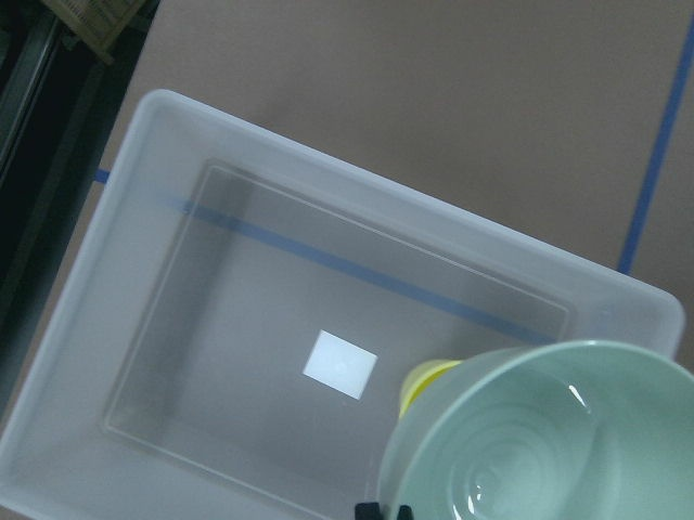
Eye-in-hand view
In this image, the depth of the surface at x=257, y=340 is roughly 374 millimeters.
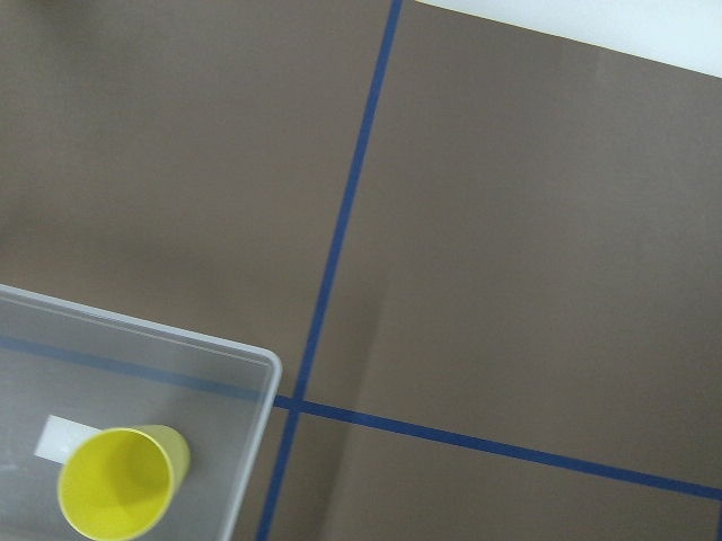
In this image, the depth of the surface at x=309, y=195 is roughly 482 millimeters.
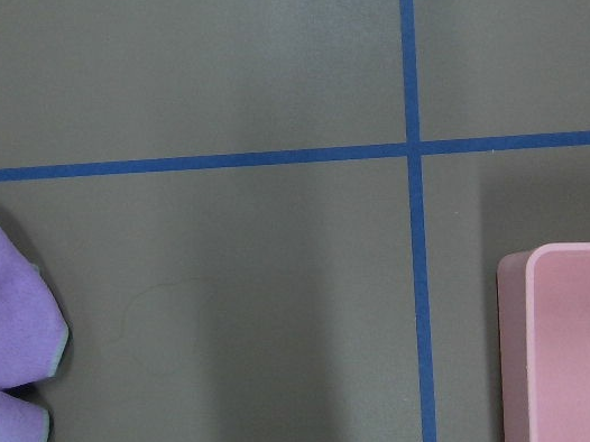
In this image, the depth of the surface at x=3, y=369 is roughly 397 millimeters.
